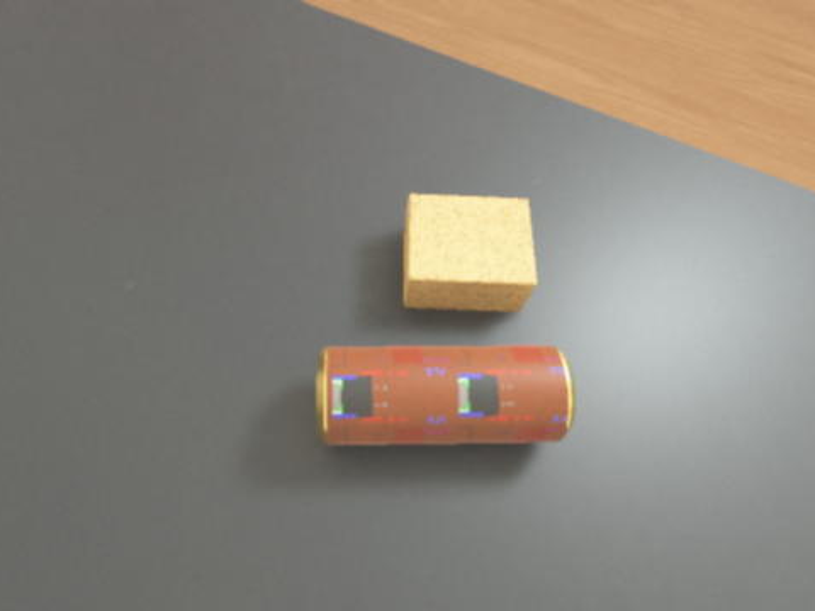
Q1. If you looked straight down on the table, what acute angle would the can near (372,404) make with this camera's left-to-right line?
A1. approximately 3°

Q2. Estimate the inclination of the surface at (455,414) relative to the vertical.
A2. approximately 49°

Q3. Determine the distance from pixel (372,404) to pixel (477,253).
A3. approximately 116 mm

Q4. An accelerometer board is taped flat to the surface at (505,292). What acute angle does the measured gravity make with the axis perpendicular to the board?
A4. approximately 90°

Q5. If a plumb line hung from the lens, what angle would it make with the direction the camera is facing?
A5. approximately 26°

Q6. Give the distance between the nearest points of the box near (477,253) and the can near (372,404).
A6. approximately 36 mm

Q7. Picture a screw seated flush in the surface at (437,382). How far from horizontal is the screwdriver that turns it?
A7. approximately 86°

